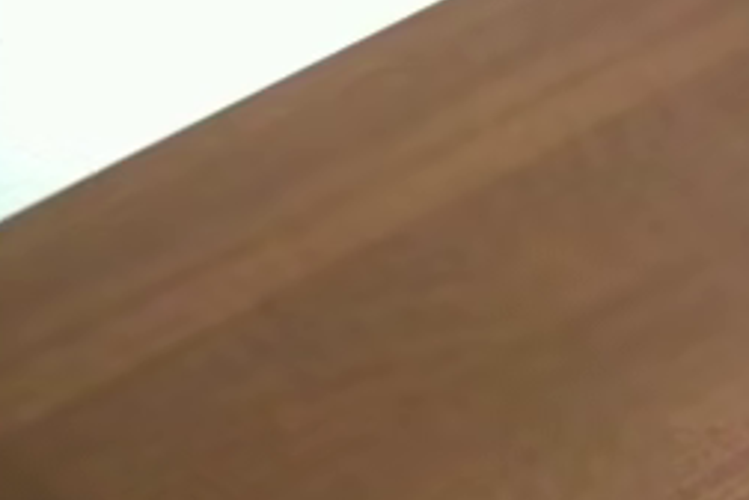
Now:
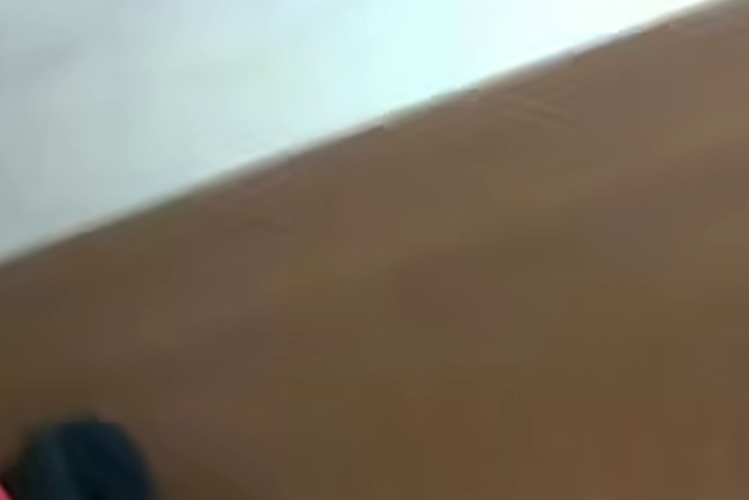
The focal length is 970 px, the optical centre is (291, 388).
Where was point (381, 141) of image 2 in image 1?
[190, 154]
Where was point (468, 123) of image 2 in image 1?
[271, 132]
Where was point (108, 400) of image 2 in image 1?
[4, 483]
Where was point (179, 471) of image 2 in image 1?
out of view
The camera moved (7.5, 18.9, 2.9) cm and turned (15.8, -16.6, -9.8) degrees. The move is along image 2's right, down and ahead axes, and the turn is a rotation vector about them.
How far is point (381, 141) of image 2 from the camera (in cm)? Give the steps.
In image 1: (190, 154)
Lens distortion: small
Corrected for the turn = (190, 154) rotated by (-15.8, 16.6, 9.8) degrees = (491, 436)
Parallax in y = 436 - 141 = 295 px
Pixels from centre = 436 - 388 = 48 px
Depth = (focal length · move down - pixels from centre · move ahead) / parallax = (970 · 18.9 - 48 · 2.9) / 295 = (18333 - 139.2) / 295 = 18193.8 / 295 = 61.7 cm
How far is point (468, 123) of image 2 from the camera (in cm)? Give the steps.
In image 1: (271, 132)
Lens distortion: small
Corrected for the turn = (271, 132) rotated by (-15.8, 16.6, 9.8) degrees = (577, 426)
Parallax in y = 426 - 123 = 303 px
Pixels from centre = 426 - 388 = 38 px
Depth = (focal length · move down - pixels from centre · move ahead) / parallax = (970 · 18.9 - 38 · 2.9) / 303 = (18333 - 110.2) / 303 = 18222.8 / 303 = 60.1 cm
